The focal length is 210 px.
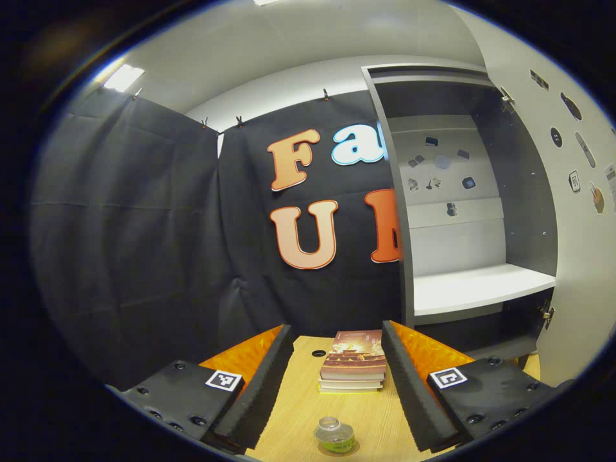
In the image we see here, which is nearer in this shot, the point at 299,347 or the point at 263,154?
the point at 299,347

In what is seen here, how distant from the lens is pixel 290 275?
90.2 centimetres

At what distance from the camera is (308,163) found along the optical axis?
86.8cm

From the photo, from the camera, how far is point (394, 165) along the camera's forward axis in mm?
320

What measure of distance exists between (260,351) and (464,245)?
0.620 metres

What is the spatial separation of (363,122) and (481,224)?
69.9 cm

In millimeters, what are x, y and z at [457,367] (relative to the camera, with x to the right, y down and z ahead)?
(66, 74, 55)

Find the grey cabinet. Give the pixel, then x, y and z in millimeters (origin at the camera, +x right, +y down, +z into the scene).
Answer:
(470, 212), at (479, -67, 467)

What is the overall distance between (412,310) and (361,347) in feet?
1.076

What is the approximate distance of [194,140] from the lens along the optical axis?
2.840ft

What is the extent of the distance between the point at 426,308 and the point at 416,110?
64.7 centimetres

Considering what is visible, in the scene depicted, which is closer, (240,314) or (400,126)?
(400,126)

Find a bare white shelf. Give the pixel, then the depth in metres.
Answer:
(480, 287), 0.302 metres

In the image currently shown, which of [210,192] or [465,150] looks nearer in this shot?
[465,150]

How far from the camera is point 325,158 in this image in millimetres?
839

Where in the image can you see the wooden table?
[297, 410]

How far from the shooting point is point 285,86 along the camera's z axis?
1249 millimetres

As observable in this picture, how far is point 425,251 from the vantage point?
532 millimetres

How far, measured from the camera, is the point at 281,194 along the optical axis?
916mm

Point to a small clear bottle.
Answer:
[334, 436]

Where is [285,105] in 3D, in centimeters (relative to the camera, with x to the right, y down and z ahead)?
(-17.0, -87.2, 104.1)
